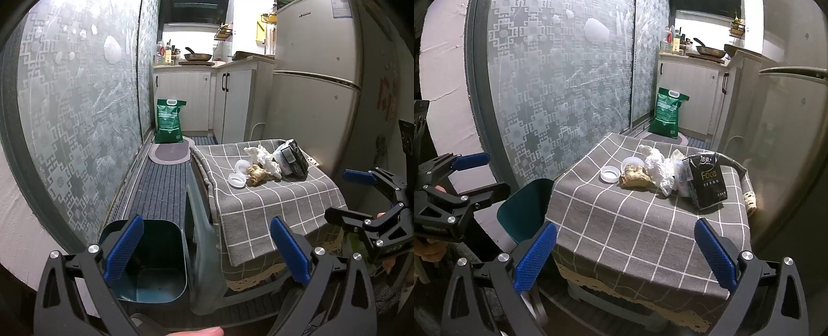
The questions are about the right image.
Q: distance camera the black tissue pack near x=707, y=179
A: 0.206m
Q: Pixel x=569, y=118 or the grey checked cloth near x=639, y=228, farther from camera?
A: Pixel x=569, y=118
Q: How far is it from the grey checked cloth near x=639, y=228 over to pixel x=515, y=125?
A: 0.525m
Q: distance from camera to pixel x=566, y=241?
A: 0.195m
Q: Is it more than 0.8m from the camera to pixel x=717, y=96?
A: Yes
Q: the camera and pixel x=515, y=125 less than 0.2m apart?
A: No
